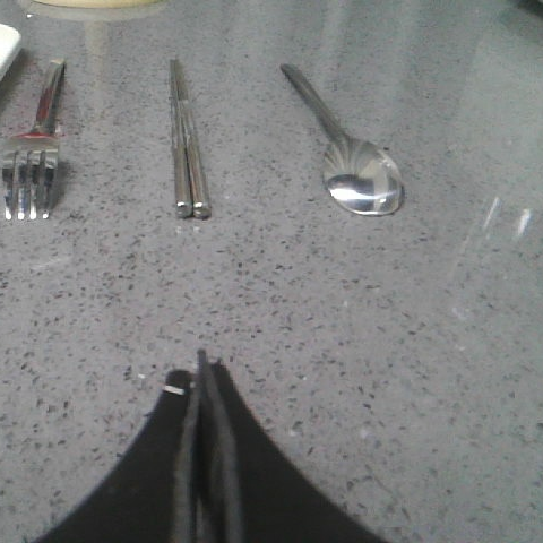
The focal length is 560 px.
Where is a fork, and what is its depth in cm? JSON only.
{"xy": [36, 148], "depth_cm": 24.8}
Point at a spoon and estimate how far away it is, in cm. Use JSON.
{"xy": [354, 170], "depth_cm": 27.2}
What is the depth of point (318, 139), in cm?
30.0
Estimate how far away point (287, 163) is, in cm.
27.7
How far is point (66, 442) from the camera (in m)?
0.148
